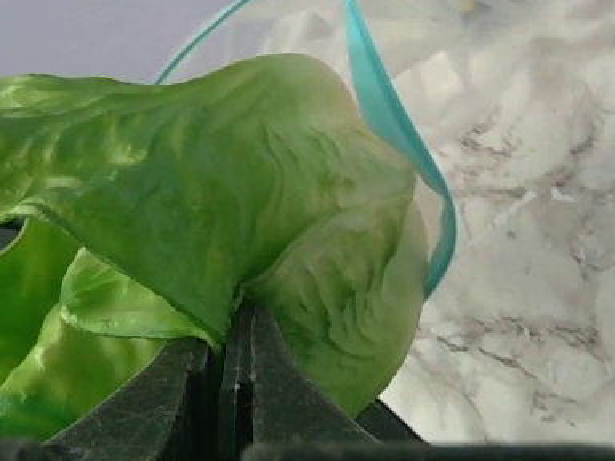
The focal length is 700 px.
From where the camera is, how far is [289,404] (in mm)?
90

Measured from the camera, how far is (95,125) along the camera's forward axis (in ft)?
0.473

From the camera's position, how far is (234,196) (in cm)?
14.3

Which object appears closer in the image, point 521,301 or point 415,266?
point 415,266

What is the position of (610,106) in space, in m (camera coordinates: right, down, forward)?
(0.151, -0.062, 0.357)

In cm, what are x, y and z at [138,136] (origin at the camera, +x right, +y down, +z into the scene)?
(-3.6, -2.0, 14.3)

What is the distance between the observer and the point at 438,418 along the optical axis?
1.469 ft

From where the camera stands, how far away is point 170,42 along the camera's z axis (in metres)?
0.784

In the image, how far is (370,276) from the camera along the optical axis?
16.0 centimetres

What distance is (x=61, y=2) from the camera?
0.726 m

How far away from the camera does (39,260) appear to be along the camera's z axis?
0.541ft

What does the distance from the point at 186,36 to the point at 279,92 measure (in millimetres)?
658

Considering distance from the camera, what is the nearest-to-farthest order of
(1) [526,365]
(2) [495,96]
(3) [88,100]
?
1. (3) [88,100]
2. (1) [526,365]
3. (2) [495,96]

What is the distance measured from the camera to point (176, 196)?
0.136 meters

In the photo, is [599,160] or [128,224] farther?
[599,160]

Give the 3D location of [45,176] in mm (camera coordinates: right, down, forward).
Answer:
(-52, -11, 135)

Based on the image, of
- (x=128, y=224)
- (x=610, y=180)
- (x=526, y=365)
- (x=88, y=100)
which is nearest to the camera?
(x=128, y=224)

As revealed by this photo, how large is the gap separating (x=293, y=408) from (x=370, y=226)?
7.9 cm

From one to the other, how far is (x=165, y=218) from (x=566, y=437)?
0.293m

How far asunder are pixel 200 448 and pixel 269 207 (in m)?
0.071

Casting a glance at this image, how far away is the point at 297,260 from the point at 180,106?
4.4 cm

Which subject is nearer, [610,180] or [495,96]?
[610,180]

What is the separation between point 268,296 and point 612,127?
0.899 ft
